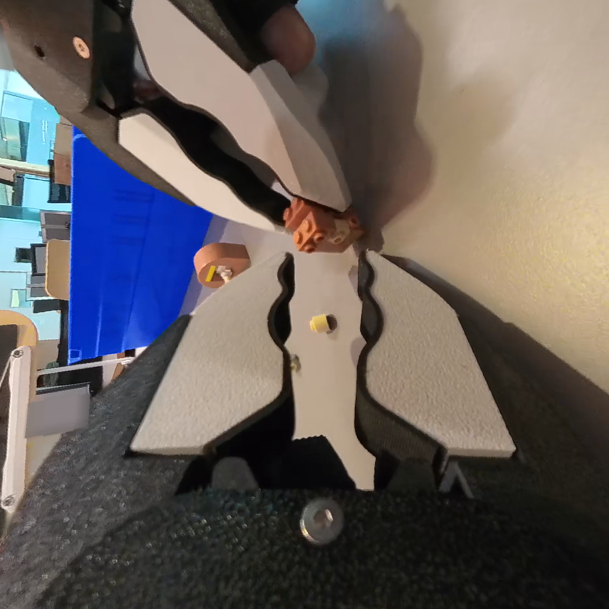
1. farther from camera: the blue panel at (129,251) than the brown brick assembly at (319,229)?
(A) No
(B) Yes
B
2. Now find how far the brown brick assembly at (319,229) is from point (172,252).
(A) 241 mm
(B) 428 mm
A
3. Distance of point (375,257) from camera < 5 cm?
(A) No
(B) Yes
A
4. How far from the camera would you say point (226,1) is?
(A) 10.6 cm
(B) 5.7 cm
A
